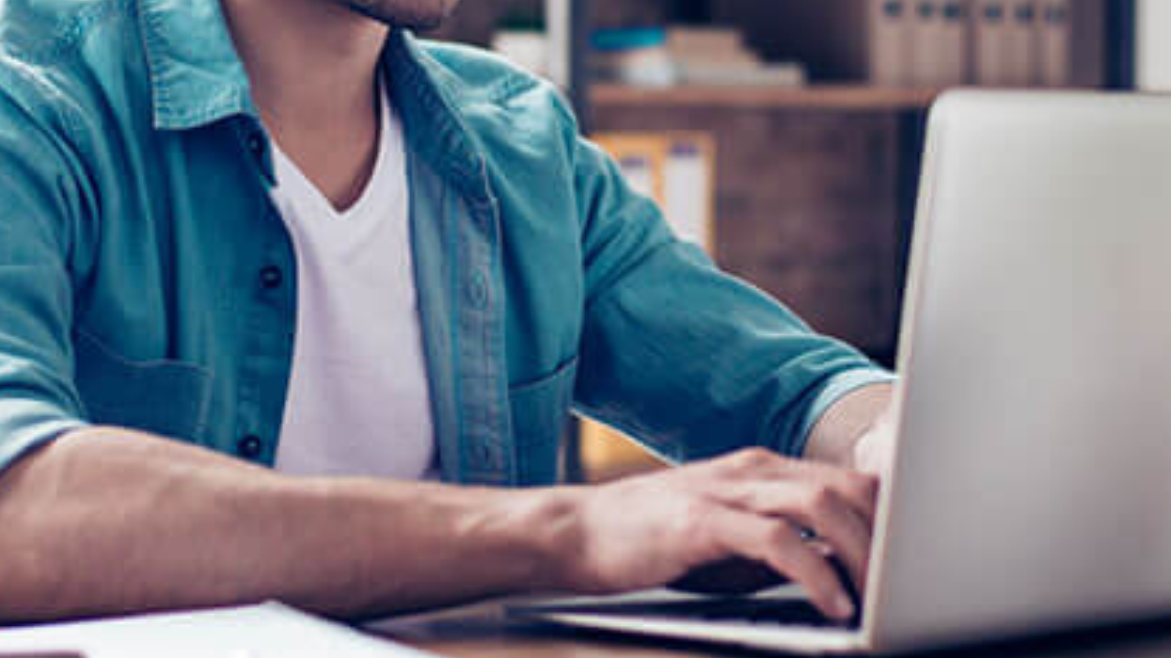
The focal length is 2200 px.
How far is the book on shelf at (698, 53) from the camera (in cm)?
298.2
